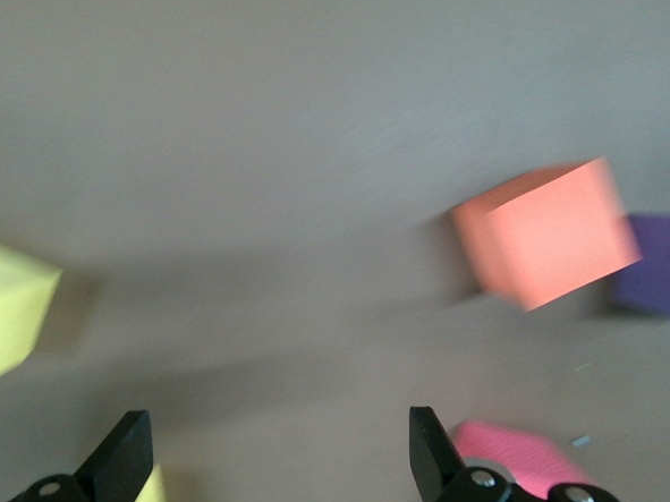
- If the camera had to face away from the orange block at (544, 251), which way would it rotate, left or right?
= left
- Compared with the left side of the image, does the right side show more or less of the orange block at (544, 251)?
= more
